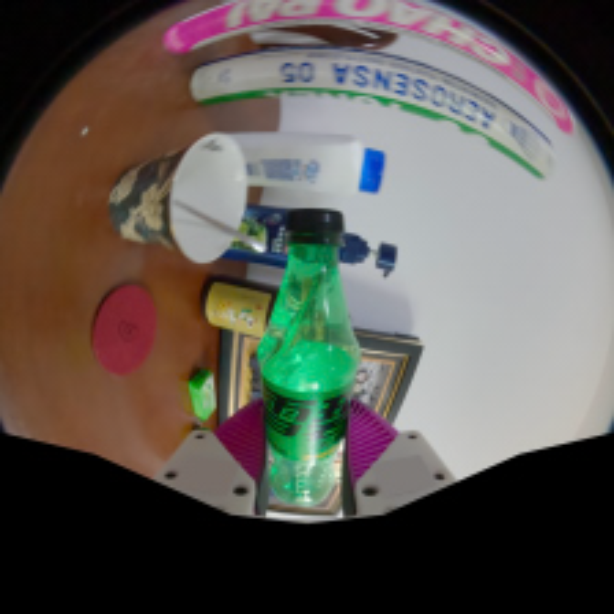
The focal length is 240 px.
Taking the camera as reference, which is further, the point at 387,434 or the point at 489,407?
the point at 489,407

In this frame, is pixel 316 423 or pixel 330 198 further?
pixel 330 198

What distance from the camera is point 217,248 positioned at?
6.81 inches

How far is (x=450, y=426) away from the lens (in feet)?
1.531

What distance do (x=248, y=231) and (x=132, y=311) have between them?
15.7 cm

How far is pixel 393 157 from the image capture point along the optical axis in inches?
14.93

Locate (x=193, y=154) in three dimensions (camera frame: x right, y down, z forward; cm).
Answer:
(-8.6, -11.4, 13.8)

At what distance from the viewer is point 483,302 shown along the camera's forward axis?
1.326 feet

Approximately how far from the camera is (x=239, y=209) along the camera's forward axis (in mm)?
186

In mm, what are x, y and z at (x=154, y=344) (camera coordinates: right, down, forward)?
(-175, 44, 233)

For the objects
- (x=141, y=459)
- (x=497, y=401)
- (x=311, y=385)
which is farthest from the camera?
(x=497, y=401)

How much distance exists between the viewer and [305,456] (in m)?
0.115

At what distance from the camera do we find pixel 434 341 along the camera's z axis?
0.437m

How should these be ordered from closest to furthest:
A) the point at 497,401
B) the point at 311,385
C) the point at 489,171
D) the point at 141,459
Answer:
the point at 311,385 < the point at 141,459 < the point at 489,171 < the point at 497,401

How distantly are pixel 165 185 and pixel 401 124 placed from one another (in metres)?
0.483

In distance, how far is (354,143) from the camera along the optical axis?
18.7 centimetres

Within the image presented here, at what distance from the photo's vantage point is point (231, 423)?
112mm

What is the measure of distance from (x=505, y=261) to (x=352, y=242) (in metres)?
0.397

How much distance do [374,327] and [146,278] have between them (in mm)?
390

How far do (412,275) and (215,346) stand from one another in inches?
15.02

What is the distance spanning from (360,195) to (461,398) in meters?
0.505

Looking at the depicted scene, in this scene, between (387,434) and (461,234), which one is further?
(461,234)

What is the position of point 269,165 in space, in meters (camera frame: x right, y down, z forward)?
(-0.040, -0.150, 0.223)
